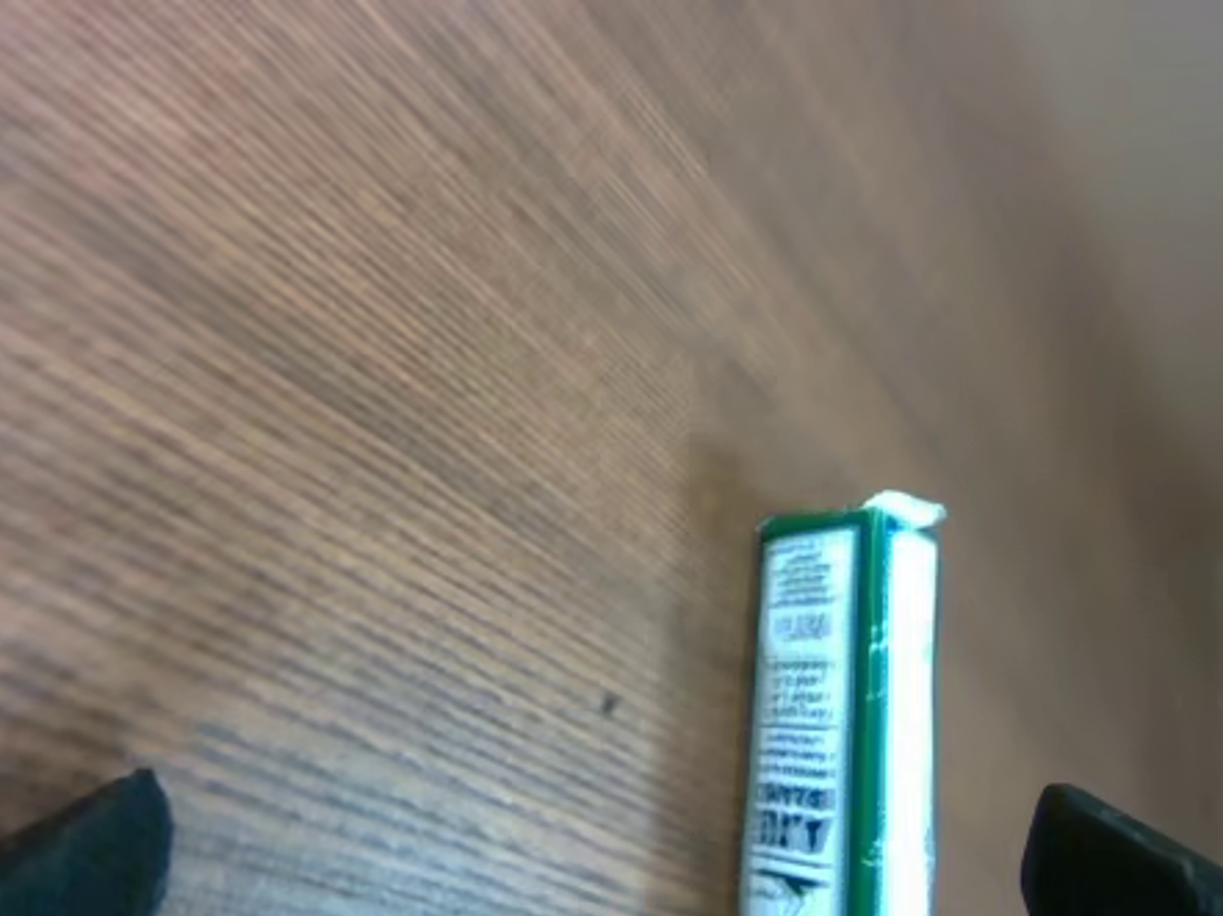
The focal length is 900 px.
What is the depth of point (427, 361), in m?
0.137
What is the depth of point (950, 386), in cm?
29.7
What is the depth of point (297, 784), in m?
0.114
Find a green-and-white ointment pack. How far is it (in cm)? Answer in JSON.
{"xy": [837, 826], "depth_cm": 16.6}
